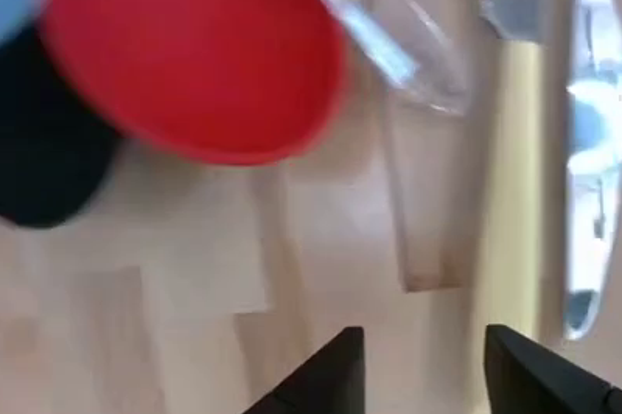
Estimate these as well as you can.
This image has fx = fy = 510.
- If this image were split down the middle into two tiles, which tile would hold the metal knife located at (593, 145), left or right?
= right
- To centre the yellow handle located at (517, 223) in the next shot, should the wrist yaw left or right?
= right
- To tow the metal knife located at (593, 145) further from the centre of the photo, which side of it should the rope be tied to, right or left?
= right
